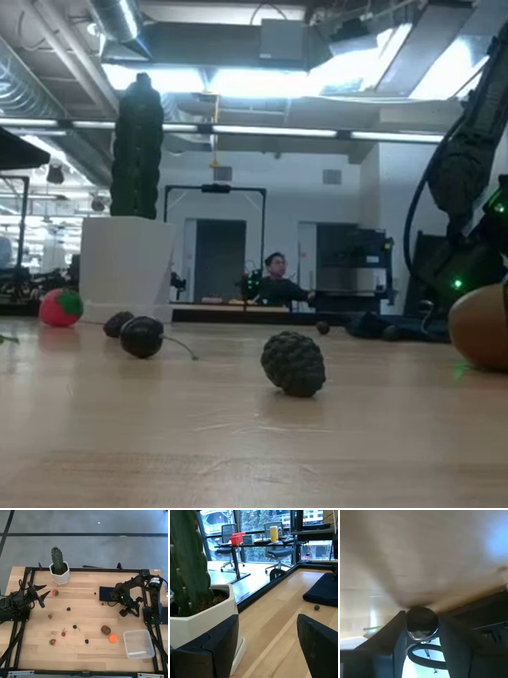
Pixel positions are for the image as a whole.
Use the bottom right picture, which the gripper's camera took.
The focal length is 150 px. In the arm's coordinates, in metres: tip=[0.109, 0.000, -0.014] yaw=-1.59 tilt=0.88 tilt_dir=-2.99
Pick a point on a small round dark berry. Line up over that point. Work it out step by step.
Small round dark berry: pixel (421, 623)
Where the gripper would land: (425, 619)
Gap right in the picture ≈ -0.003 m
Gap up in the picture ≈ 0.002 m
Picture right, in the arm's axes = (cos(yaw), sin(yaw)) = (cos(-1.59), sin(-1.59)) = (-0.019, -1.000)
Picture up, in the arm's axes = (-sin(yaw), cos(yaw)) = (1.000, -0.019)
Move = gap right * picture right + gap up * picture up = -0.003 * (-0.019, -1.000) + 0.002 * (1.000, -0.019) = (0.002, 0.003) m
Goal = tip + move = (0.109, 0.000) + (0.002, 0.003) = (0.111, 0.003) m
Distance to move = sqrt(0.002^2 + 0.003^2) = 0.004 m
Lined up before moving (within 0.02 m)? 0.004 < 0.02, so yes
